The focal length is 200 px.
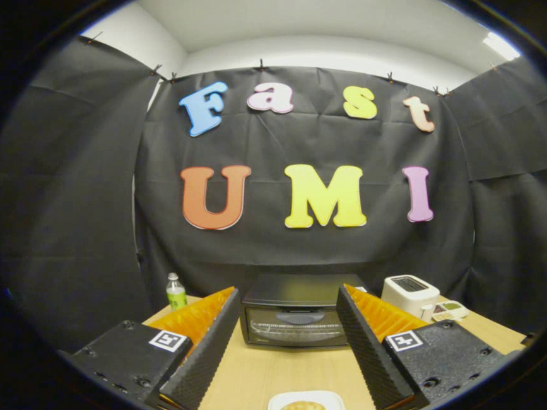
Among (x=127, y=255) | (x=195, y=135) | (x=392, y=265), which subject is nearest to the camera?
(x=127, y=255)

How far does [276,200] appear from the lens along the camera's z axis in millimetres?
805

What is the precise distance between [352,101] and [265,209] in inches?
30.92

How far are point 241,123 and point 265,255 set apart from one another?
665 millimetres

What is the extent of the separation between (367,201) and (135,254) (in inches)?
40.76

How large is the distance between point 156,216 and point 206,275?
0.357 metres

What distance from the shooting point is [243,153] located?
0.838 meters

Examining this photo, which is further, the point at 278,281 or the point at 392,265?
the point at 392,265

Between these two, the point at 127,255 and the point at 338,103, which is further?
the point at 338,103

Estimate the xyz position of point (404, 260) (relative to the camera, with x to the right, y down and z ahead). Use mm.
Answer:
(581, 286, 734)

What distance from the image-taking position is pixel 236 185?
2.672 ft

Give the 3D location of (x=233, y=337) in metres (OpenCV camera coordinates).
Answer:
(-0.129, 0.440, 0.459)

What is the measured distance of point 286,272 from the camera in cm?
74.1

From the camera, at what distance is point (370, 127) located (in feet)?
2.786

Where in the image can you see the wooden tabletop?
[260, 374]

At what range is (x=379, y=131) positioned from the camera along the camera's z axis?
2.786ft

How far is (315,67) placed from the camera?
35.69 inches

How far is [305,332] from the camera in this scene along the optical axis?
392mm
